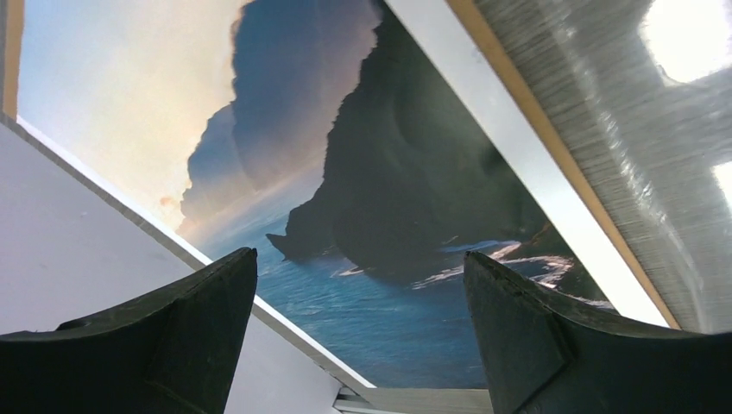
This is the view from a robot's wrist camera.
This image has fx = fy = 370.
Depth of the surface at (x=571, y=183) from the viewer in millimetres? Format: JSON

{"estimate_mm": 153}

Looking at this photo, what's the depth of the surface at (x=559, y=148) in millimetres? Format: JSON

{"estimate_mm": 145}

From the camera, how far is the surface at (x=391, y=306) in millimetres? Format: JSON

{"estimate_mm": 273}

